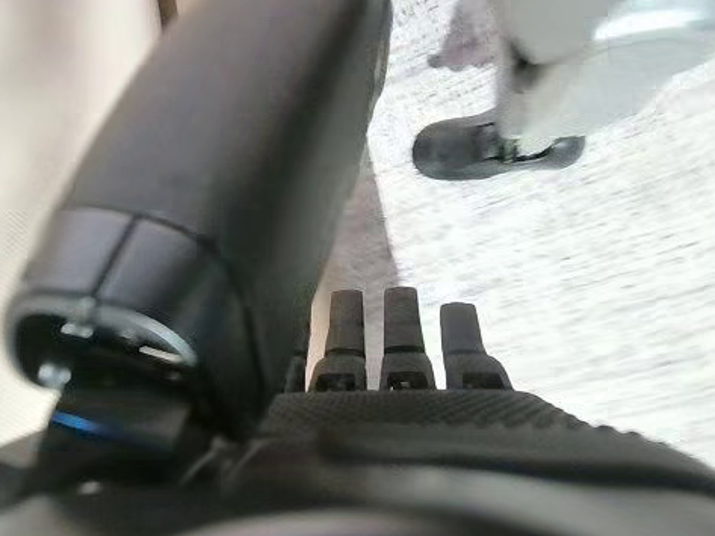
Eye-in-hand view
distance camera to the point at (377, 190) - 65.2 cm
depth to the point at (433, 106) - 63.8 cm
the point at (650, 295) observed depth - 58.3 cm
camera depth of the point at (455, 27) - 62.7 cm
